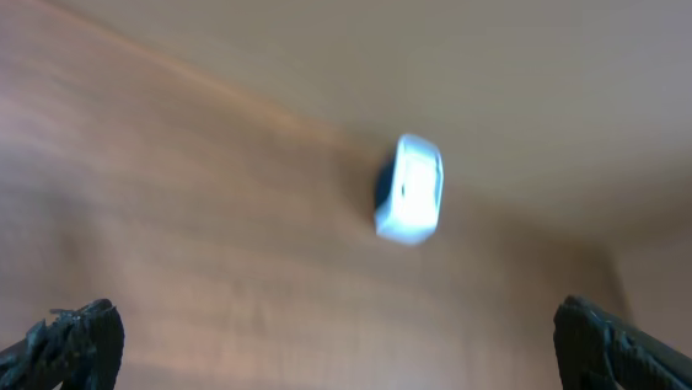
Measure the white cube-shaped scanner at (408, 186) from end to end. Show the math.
Physical size ≈ 16.6 cm
Opposite edges: (402, 242), (414, 136)
Size in the image = sqrt((414 - 402)^2 + (242 - 136)^2) = 107 px
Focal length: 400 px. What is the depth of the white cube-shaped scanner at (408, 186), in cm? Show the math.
Distance = focal length * physical size / size in the image = 400 * 16.6 / 107 = 62.1 cm
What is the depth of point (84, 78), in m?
0.466
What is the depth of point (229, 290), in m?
0.447
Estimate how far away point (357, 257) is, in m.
0.562
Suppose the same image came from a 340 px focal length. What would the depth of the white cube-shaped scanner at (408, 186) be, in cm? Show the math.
Distance = focal length * physical size / size in the image = 340 * 16.6 / 107 = 52.7 cm
